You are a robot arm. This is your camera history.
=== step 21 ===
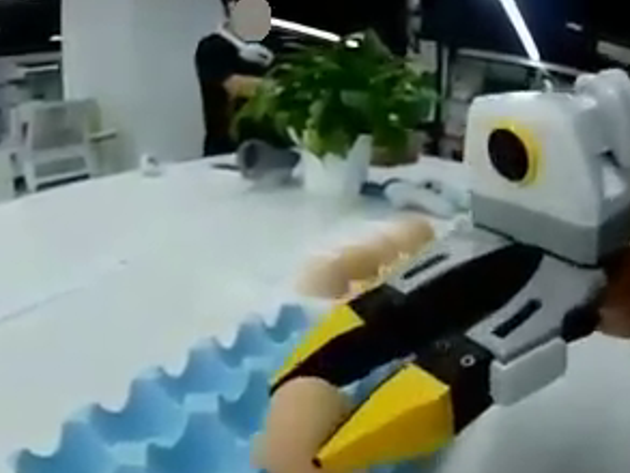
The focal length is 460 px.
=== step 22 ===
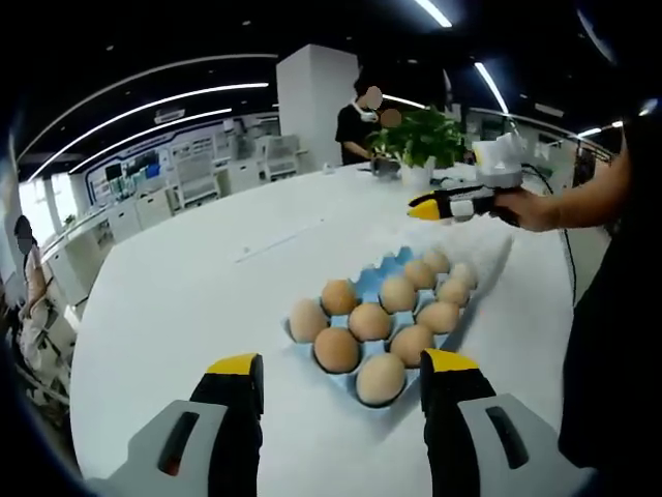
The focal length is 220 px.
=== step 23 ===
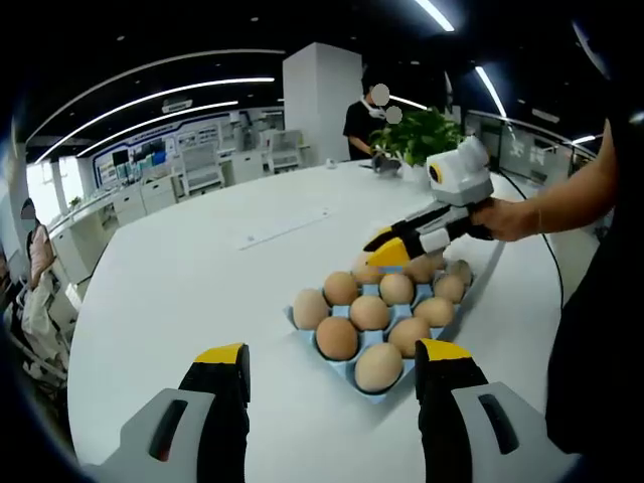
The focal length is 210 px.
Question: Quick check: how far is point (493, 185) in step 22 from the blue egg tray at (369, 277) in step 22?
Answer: 219 mm

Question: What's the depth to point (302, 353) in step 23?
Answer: Roughly 215 mm.

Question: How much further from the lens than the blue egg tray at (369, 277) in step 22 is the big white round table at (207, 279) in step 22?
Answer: 58 mm farther.

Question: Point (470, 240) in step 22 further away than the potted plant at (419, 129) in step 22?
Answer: No.

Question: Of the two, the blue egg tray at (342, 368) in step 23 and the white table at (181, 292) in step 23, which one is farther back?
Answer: The white table sits farther back.

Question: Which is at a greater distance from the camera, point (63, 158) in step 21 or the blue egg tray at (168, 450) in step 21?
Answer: Probably point (63, 158) in step 21.

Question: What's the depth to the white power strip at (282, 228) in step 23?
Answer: It's roughly 483 mm from the lens.

